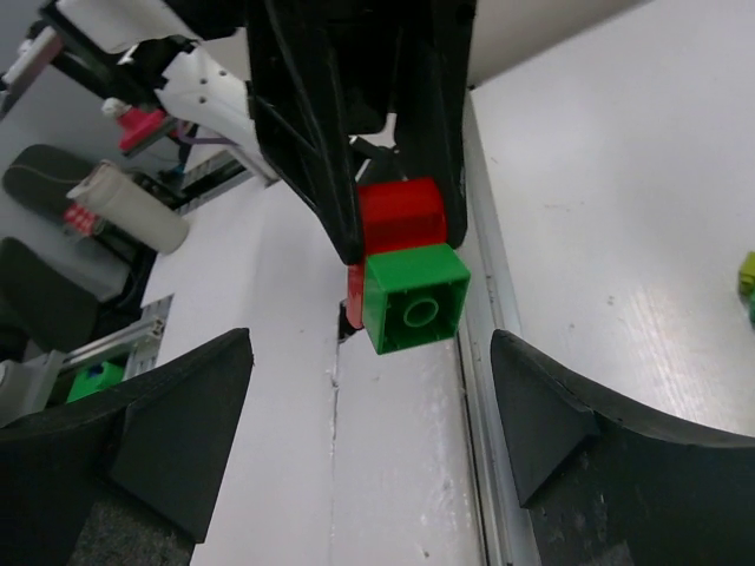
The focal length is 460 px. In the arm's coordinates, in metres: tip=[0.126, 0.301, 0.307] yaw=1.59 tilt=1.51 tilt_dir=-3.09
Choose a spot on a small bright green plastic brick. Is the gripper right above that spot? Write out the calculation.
Small bright green plastic brick: at (415, 285)
Spot straight below the gripper: (395, 359)
Error right in the image ≈ 0.019 m
Error up in the image ≈ 0.013 m
Image right, in the arm's axes = (cos(yaw), sin(yaw)) = (cos(1.59), sin(1.59)) = (-0.019, 1.000)
Image up, in the arm's axes = (-sin(yaw), cos(yaw)) = (-1.000, -0.019)
Move = error right × image right + error up × image up = 0.019 × (-0.019, 1.000) + 0.013 × (-1.000, -0.019) = (-0.013, 0.019) m
New position = tip + move = (0.126, 0.301) + (-0.013, 0.019) = (0.113, 0.320) m
Length of the move = √((-0.013)² + 0.019²) = 0.023 m
Lined up (within 0.02 m)? 0.023 ≥ 0.02, so no
